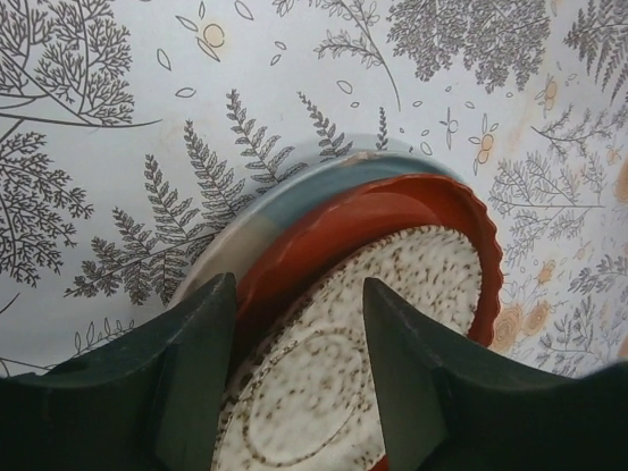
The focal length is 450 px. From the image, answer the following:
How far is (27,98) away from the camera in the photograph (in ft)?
0.407

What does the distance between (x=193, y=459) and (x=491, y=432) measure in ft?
0.233

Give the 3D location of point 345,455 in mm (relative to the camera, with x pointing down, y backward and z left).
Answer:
(109, -221, -16)

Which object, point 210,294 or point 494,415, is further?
point 210,294

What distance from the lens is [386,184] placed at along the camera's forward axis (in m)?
0.183

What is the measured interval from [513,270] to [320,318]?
17.7cm

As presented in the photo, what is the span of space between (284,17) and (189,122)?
0.052m

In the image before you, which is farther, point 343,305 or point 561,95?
point 561,95

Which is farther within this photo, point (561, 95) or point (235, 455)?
point (561, 95)

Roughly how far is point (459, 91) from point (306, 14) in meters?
0.095

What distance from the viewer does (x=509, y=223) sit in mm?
282

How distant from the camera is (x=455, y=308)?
0.815 feet

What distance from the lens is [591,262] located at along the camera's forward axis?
1.205 feet

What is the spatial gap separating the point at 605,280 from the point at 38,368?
0.431 metres

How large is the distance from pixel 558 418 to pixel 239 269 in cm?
13.2

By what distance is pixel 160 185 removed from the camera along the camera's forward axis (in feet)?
0.501

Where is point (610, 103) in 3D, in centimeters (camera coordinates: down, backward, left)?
(-9.1, -30.9, -20.5)

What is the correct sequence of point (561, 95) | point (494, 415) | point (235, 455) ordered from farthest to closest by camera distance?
1. point (561, 95)
2. point (235, 455)
3. point (494, 415)

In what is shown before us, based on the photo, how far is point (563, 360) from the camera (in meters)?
0.396

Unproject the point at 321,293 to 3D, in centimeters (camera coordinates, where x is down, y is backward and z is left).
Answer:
(2.3, -17.8, -0.3)

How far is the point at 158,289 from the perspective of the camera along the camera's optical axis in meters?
0.163

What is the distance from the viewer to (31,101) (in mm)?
125

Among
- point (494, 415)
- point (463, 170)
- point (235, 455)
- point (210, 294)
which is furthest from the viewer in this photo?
point (463, 170)
